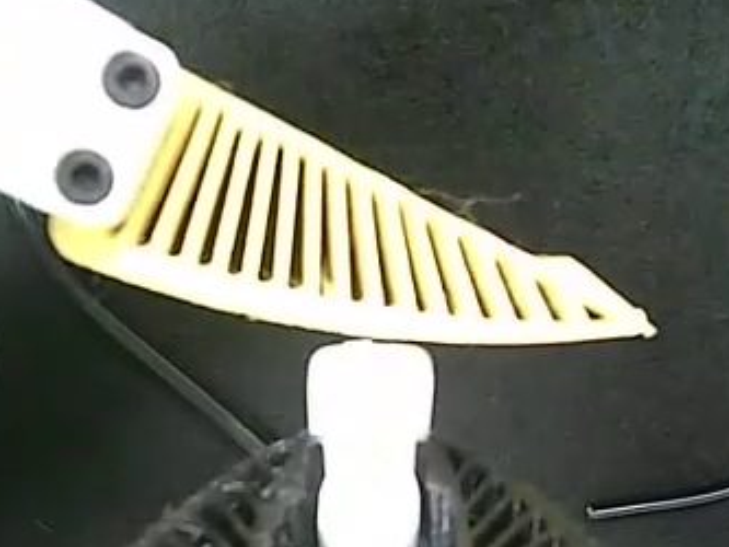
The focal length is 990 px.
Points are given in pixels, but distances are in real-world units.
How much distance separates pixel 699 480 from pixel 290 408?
10.9 cm

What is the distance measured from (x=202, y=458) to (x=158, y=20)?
107mm

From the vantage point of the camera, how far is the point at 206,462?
253 mm

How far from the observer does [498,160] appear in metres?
0.246

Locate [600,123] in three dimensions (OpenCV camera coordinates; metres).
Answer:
(0.058, -0.037, 0.245)

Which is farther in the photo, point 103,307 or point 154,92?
point 103,307

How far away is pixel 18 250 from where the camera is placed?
9.73 inches

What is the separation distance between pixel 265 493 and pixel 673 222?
0.163 metres

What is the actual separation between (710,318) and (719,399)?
22 mm

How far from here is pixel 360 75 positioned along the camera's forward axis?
0.799ft

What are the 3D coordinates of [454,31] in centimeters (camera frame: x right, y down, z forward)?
(2.2, -5.8, 24.2)

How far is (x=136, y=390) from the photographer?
0.251 metres

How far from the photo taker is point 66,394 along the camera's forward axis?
25.1cm

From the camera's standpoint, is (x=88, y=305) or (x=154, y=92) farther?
(x=88, y=305)

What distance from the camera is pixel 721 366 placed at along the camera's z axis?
0.252 metres

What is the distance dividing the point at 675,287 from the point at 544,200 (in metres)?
0.041

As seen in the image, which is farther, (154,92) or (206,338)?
(206,338)

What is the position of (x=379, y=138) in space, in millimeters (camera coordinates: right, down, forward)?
(4, -33, 245)

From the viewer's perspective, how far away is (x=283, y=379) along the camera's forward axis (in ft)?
0.825

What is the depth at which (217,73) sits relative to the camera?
24.3 centimetres

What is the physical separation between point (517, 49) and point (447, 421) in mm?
94
